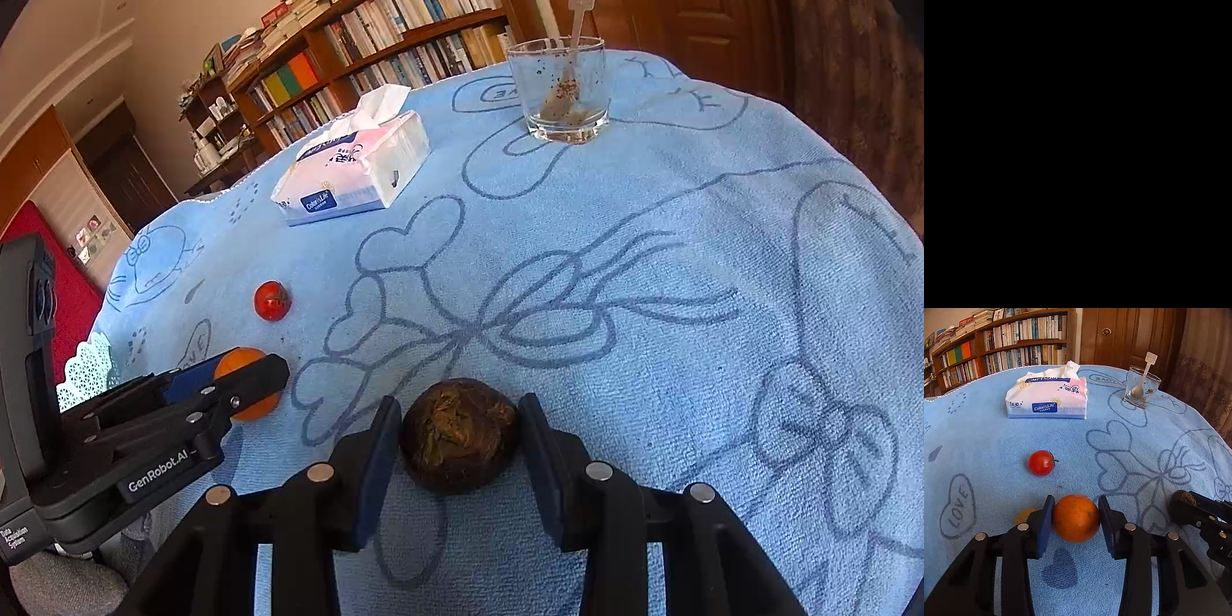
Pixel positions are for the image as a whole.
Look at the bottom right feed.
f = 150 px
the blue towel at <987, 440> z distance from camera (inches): 7.0
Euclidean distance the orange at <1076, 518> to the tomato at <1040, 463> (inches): 2.8
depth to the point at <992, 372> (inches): 38.9
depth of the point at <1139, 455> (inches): 7.2
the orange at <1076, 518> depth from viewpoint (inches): 3.8
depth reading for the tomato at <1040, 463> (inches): 5.6
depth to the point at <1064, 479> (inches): 6.1
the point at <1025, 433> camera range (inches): 7.5
